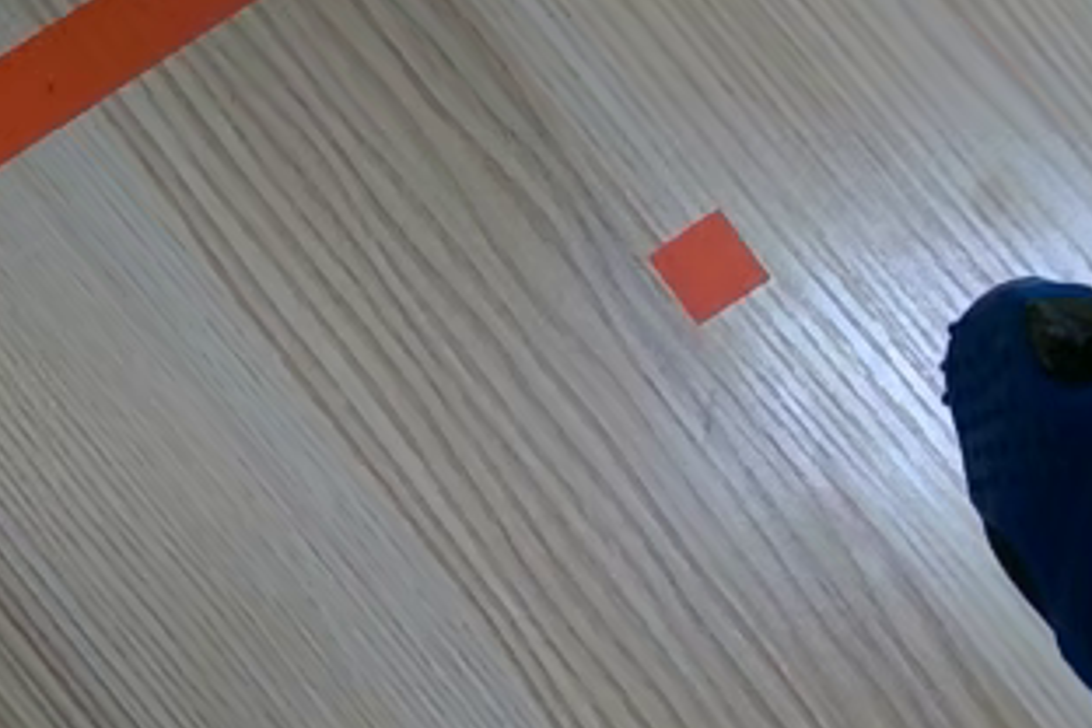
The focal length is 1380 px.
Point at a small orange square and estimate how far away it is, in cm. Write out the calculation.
Position in the image: (705, 264)
Endpoints: (684, 231), (733, 303)
Size in pixels = sqrt((733 - 684)^2 + (303 - 231)^2) = 87 px
Actual size ≈ 1.9 cm
Distance = focal length * actual size / size in pixels = 1380 * 1.9 / 87 = 30.1 cm
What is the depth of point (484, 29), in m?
0.31
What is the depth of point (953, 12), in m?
0.33
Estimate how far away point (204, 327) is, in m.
0.29
